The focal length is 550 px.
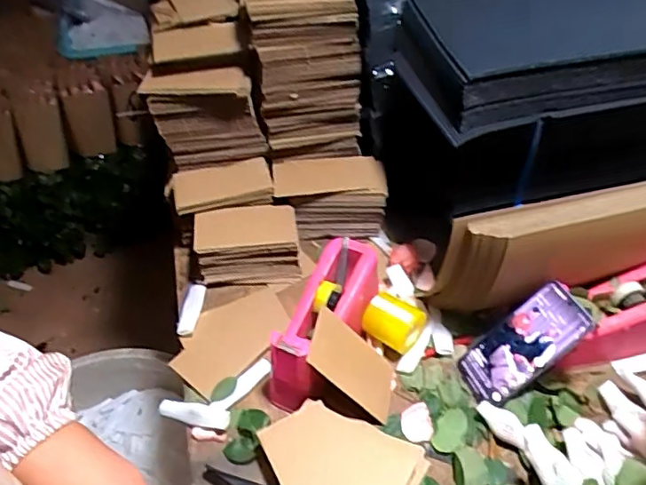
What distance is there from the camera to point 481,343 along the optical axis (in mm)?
678

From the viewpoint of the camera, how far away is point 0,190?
73.97 inches

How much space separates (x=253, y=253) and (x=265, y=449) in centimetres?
27.7

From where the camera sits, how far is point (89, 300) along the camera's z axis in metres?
1.941

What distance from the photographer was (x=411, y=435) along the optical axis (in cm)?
62.4

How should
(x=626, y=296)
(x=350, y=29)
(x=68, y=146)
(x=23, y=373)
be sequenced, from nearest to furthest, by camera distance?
1. (x=23, y=373)
2. (x=626, y=296)
3. (x=350, y=29)
4. (x=68, y=146)

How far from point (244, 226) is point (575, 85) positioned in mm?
481

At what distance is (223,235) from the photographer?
82.9cm

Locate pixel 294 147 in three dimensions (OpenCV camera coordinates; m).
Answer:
(-0.045, -0.148, 0.853)

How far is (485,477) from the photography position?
592mm

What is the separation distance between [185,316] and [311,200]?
0.245 m

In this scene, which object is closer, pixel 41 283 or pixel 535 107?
pixel 535 107

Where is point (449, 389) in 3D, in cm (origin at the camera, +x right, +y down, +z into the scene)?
(15.3, 17.8, 66.5)

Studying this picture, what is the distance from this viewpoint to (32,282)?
2030 millimetres

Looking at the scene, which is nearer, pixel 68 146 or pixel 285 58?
pixel 285 58

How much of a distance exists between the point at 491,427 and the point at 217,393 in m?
0.325

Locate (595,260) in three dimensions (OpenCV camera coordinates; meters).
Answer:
(0.318, 0.021, 0.639)

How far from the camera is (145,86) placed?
79.5 centimetres

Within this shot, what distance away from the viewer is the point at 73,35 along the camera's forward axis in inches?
98.32

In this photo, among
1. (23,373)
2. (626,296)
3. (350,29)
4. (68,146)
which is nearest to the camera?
(23,373)

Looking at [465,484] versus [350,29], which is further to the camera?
[350,29]

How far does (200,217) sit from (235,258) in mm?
89

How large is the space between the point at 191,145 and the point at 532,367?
21.91 inches
